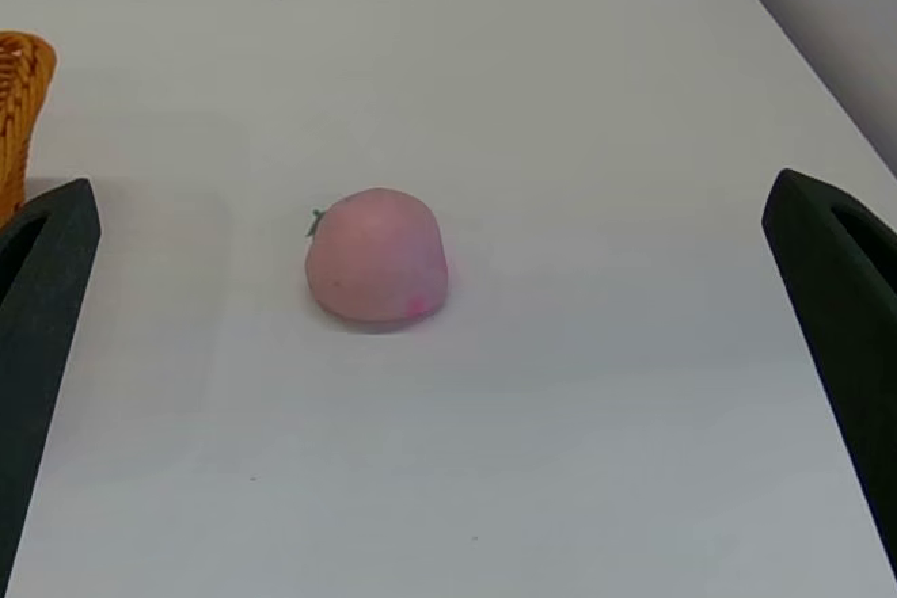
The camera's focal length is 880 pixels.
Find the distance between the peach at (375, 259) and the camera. ~340 mm
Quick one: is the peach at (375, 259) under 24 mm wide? no
